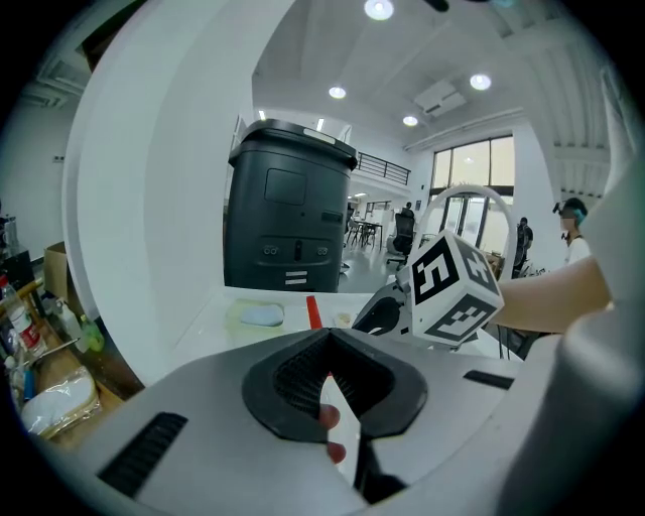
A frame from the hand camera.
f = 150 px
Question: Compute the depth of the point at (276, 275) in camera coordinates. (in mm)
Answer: about 618 millimetres

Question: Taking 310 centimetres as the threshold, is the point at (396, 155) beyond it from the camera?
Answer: yes

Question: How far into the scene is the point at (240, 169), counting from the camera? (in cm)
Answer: about 48.8 centimetres

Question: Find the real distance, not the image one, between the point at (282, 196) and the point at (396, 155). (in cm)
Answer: about 650.2 centimetres

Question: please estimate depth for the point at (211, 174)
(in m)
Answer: about 0.238 metres

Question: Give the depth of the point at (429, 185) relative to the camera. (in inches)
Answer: about 187.3 inches

